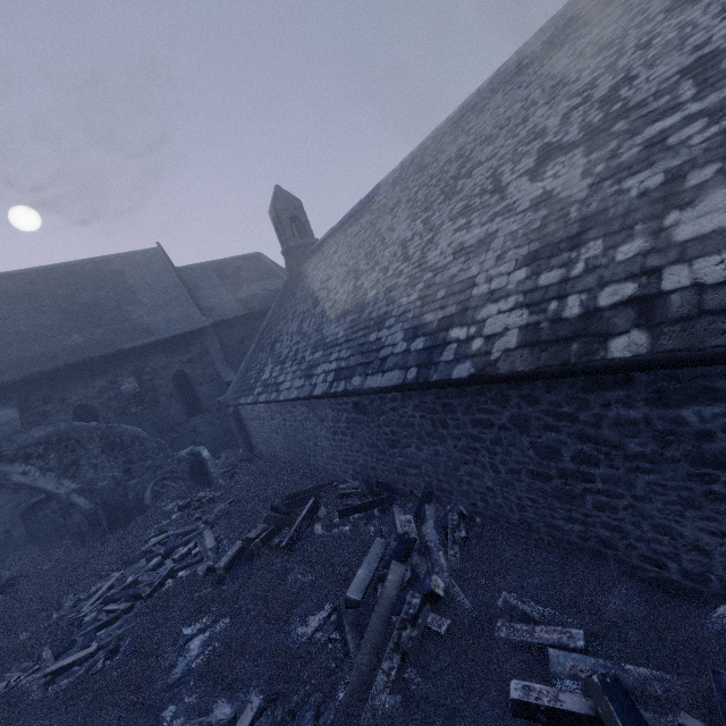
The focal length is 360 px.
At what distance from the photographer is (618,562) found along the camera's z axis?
14.2 ft

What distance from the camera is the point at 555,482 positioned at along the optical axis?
4.66 m

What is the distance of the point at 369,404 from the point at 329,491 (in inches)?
128

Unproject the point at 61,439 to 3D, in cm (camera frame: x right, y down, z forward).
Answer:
(-1049, 267, 1265)

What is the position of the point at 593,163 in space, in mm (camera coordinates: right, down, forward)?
(3140, -2708, 4938)

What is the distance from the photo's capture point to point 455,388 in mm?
5531

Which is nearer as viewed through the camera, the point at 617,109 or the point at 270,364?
the point at 617,109

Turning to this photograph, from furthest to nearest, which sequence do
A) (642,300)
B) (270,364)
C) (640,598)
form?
(270,364) → (640,598) → (642,300)

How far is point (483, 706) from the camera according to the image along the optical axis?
3355 mm

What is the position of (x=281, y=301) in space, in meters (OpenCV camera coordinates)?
(-4.31, -3.29, 19.30)

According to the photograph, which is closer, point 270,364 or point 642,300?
point 642,300

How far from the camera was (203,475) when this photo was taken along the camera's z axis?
14.6 m

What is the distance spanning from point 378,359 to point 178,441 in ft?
50.3

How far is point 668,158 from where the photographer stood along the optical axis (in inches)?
157

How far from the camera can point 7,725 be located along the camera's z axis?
5.29m

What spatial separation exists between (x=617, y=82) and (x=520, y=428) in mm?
5408

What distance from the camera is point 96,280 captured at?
2003 cm

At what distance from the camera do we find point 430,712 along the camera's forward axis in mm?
3471

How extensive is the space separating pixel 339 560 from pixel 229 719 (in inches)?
93.7

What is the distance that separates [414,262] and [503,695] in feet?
23.2

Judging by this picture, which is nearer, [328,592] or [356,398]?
[328,592]

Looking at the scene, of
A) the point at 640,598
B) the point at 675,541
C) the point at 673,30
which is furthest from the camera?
the point at 673,30

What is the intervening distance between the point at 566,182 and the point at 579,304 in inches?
91.1
